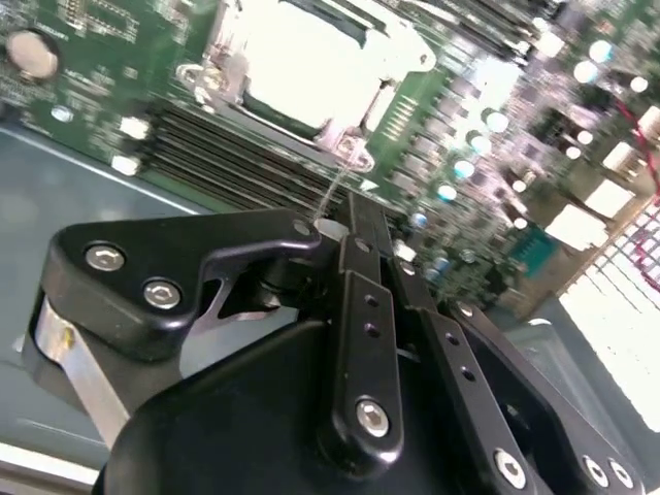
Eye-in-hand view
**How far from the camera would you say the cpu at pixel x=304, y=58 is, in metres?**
0.179

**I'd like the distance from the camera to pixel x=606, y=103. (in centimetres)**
18.0

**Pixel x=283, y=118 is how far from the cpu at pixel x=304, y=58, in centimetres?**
2.9

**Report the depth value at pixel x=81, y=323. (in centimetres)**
6.9

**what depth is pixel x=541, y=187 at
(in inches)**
8.4

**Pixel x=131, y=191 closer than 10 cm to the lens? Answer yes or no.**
no

